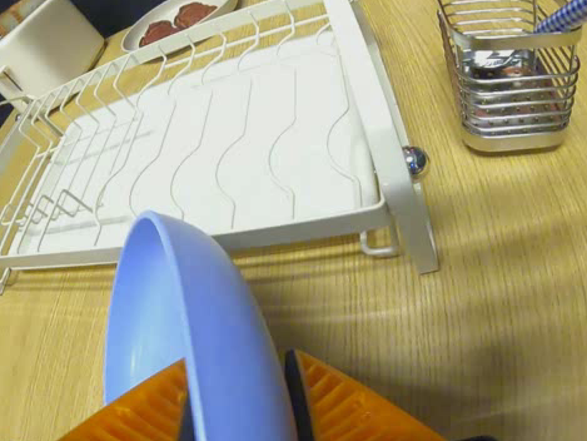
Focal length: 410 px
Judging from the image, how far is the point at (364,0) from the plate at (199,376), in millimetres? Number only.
454
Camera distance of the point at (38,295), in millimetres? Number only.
320
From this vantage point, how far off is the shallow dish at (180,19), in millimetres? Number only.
512
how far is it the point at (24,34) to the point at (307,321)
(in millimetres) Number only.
567
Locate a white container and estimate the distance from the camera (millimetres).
(39,48), 459mm
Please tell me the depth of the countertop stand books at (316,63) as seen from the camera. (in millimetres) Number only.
Not in view
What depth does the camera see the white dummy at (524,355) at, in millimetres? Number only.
Not in frame
